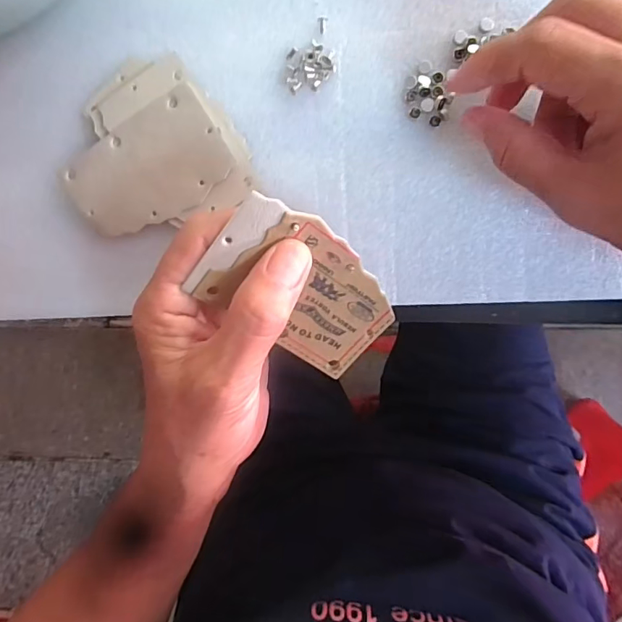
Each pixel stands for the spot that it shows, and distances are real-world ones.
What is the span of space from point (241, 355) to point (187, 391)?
2.8 cm

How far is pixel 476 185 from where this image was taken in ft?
0.780

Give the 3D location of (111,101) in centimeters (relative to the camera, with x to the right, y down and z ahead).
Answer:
(-10.6, -11.2, 23.9)

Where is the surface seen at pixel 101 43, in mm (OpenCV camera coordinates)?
(-114, -145, 241)

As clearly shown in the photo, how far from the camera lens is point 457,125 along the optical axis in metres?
0.233

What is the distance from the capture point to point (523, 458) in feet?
1.405

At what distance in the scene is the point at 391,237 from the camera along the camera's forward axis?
0.243m

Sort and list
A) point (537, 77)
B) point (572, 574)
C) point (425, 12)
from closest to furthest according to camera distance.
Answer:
point (537, 77)
point (425, 12)
point (572, 574)

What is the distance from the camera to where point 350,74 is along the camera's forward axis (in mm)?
236

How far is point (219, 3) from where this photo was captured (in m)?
0.238

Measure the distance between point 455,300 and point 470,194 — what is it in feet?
0.179

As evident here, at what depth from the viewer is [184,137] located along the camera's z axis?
9.26 inches

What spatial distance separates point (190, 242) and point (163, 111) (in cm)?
9.7

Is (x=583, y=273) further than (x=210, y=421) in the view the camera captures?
Yes

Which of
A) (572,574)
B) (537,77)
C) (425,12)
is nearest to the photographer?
(537,77)

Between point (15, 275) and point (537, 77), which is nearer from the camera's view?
point (537, 77)

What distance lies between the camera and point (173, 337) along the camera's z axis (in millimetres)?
189

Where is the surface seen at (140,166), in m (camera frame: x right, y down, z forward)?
(-0.089, -0.076, 0.237)

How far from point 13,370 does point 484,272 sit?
1101 mm

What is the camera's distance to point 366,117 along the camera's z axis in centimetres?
23.8

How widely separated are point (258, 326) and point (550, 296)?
15.3cm

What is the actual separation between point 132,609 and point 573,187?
0.950 ft
